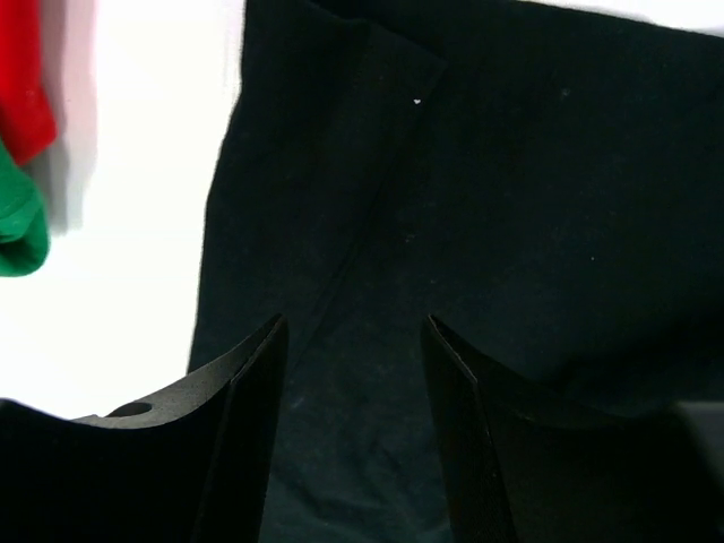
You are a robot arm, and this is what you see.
**Counting pixel columns from the left edge, does the black cloth @ column 501, row 169 come after the middle column? Return JSON.**
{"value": "yes"}

**Suppose a sheet of paper hides the photo's left half. Would most of the green cloth @ column 24, row 225 be hidden? Return JSON.**
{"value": "yes"}

**When the black cloth @ column 501, row 169 is dragged toward the photo's centre, which side of it leads, right or left? Return JSON.**
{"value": "left"}

